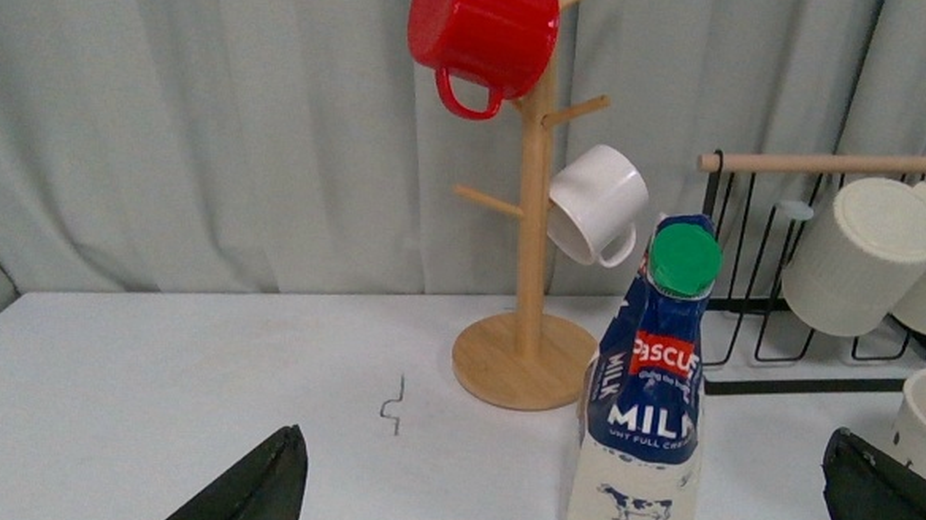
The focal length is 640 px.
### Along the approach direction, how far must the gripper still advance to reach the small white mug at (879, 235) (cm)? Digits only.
30.6

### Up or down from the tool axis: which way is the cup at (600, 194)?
down

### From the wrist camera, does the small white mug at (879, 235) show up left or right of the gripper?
right

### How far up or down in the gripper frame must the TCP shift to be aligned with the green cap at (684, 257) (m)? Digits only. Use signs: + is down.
0.049

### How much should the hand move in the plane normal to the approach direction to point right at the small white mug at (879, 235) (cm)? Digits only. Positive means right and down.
(24.7, 10.3)

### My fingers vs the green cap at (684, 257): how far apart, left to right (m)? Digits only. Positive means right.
0.071

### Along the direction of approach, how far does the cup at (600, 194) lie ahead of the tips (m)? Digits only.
0.364

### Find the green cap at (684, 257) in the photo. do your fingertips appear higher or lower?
lower

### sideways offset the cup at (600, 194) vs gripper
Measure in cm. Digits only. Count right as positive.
6.8

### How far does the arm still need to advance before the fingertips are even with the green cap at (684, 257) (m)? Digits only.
0.164

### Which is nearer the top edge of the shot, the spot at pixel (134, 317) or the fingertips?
the spot at pixel (134, 317)

